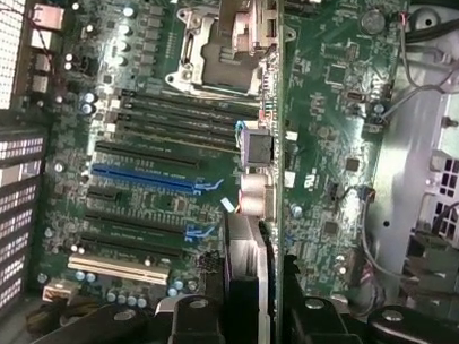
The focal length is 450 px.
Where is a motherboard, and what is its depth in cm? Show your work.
Pixel: (157, 105)
Opposite edges: (46, 107), (376, 155)
Apparent span = sqrt((376 - 46)^2 + (155 - 107)^2) = 333 px
Actual span: about 28.8 cm
Distance = focal length * actual span / apparent span = 450 * 28.8 / 333 = 38.9 cm
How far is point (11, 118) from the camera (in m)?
0.346
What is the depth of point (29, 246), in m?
0.388
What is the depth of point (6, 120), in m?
0.334
